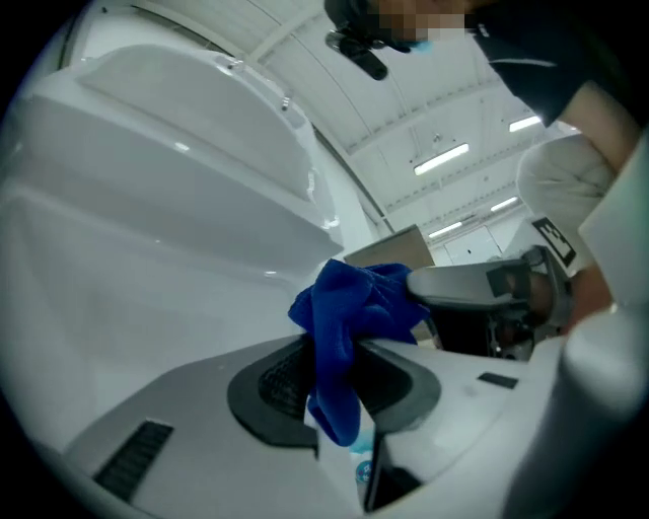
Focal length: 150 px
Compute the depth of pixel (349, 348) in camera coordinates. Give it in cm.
roughly 8.9 centimetres
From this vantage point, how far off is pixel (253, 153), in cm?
roughly 8.0 centimetres
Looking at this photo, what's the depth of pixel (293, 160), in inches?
roughly 4.0 inches
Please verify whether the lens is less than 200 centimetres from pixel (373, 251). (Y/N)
Y
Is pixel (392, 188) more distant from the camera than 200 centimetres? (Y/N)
Y
